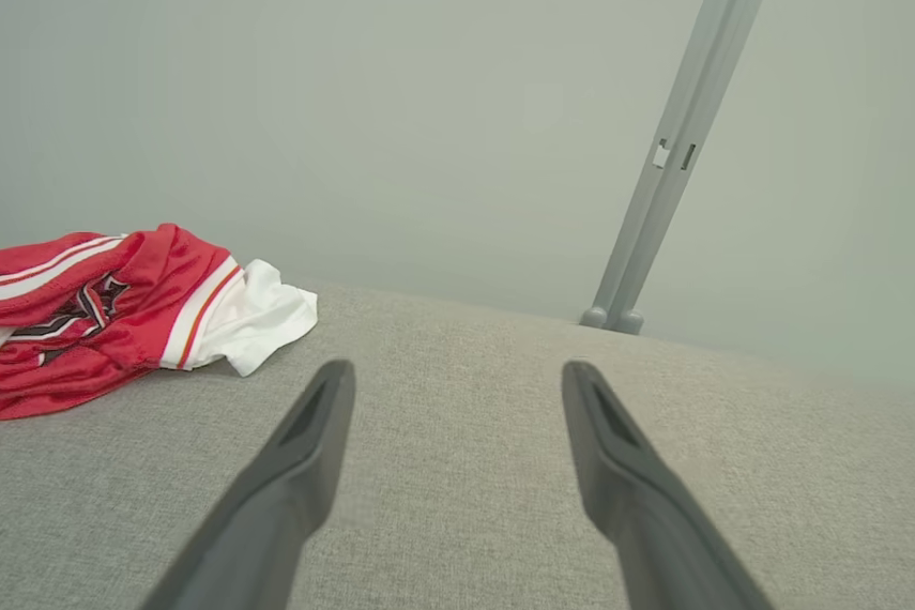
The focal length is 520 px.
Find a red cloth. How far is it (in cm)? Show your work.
Location: (102, 298)
Endpoints: (15, 247), (67, 407)
Size in pixels = sqrt((67 - 15)^2 + (407 - 247)^2) = 168 px
True size: about 9.4 cm
Depth = focal length * true size / size in pixels = 520 * 9.4 / 168 = 29.1 cm
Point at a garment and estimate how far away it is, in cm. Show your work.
Location: (11, 335)
Endpoints: (35, 244), (72, 406)
Size in pixels = sqrt((72 - 35)^2 + (406 - 244)^2) = 166 px
True size: about 9.4 cm
Depth = focal length * true size / size in pixels = 520 * 9.4 / 166 = 29.4 cm
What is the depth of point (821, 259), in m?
0.746
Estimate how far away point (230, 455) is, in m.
0.263
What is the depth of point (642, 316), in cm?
80.1
